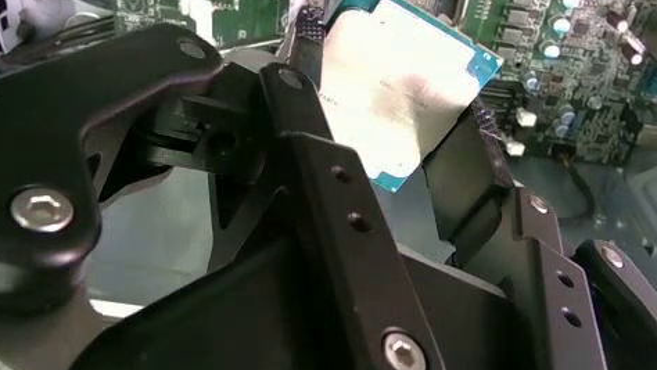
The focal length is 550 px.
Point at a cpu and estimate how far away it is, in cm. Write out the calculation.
Position in the image: (409, 93)
Opposite edges: (329, 30), (449, 130)
Apparent span = √((449 - 329)² + (130 - 30)²) = 156 px
Physical span ≈ 4.3 cm
Depth = focal length · physical span / apparent span = 550 · 4.3 / 156 = 15.2 cm
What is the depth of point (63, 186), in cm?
6.6
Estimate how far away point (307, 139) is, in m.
0.090
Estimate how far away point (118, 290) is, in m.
0.206
